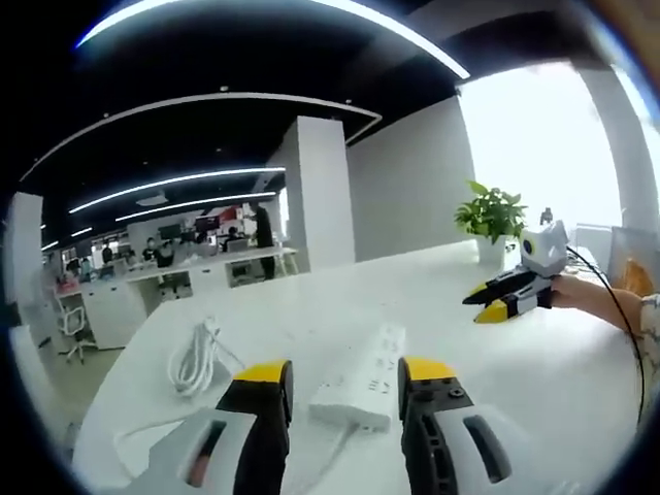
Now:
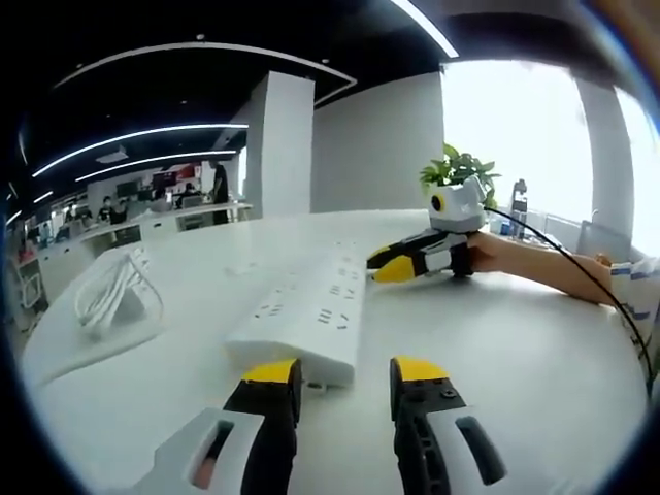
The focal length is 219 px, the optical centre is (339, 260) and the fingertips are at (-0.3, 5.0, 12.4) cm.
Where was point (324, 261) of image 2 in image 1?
[373, 333]
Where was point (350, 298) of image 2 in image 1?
[391, 369]
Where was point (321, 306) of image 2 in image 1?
[371, 377]
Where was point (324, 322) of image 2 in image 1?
[373, 389]
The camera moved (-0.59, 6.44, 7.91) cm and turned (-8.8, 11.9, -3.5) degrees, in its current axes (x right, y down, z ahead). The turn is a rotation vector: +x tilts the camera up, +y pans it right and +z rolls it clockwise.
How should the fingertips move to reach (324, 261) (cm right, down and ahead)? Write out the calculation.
In image 1: (373, 333)
Lens distortion: too large to triangulate
Estimated depth ≈ 27.1 cm
Right of the camera = (x − centre x) × depth / focal length = (324 − 339) × 27.1 / 219 = -1.9 cm
Down from the camera = (y − centre y) × depth / focal length = (261 − 260) × 27.1 / 219 = 0.1 cm
Offset = (right, down, depth) − fingertips = (-1.9, 0.1, 27.1) − (-0.3, 5.0, 12.4) = (-1.6, -4.9, 14.7) cm
Would closing now pinch that exact spot? no
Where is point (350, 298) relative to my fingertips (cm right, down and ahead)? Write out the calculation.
In image 1: (391, 369)
Lens distortion: too large to triangulate
Estimated depth ≈ 19.4 cm
Right of the camera = (x − centre x) × depth / focal length = (350 − 339) × 19.4 / 219 = 1.0 cm
Down from the camera = (y − centre y) × depth / focal length = (298 − 260) × 19.4 / 219 = 3.4 cm
Offset = (right, down, depth) − fingertips = (1.0, 3.4, 19.4) − (-0.3, 5.0, 12.4) = (1.3, -1.6, 7.0) cm
Would closing now pinch that exact spot? no
